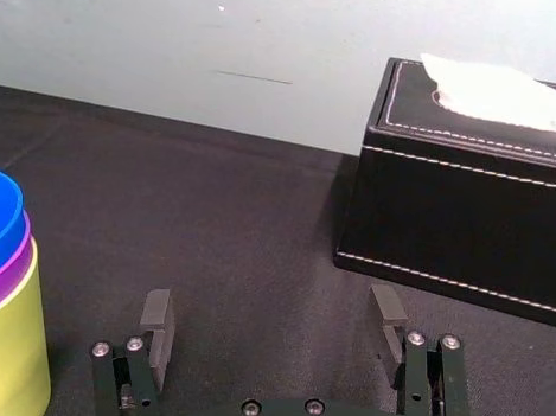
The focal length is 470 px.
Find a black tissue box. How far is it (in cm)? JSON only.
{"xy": [481, 212], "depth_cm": 23.5}
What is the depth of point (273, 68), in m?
0.65
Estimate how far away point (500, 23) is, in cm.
53.1
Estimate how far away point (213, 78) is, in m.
0.69
